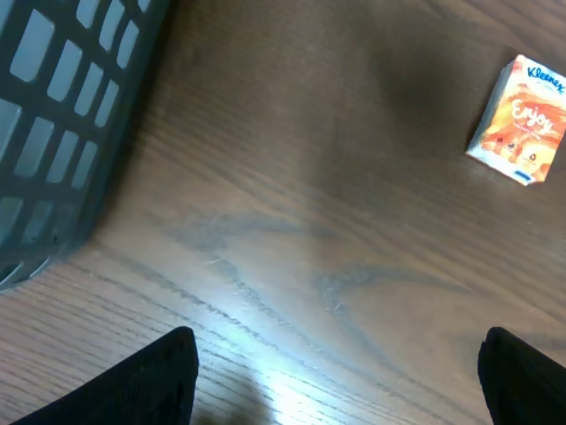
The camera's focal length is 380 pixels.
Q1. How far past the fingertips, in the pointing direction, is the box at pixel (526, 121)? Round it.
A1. About 18 cm.

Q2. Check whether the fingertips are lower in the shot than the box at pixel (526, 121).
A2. Yes.

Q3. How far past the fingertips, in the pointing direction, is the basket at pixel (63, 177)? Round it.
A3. About 11 cm.

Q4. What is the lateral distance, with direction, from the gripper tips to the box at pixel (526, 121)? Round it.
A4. 12 cm to the right.

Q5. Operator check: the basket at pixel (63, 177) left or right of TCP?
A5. Left.

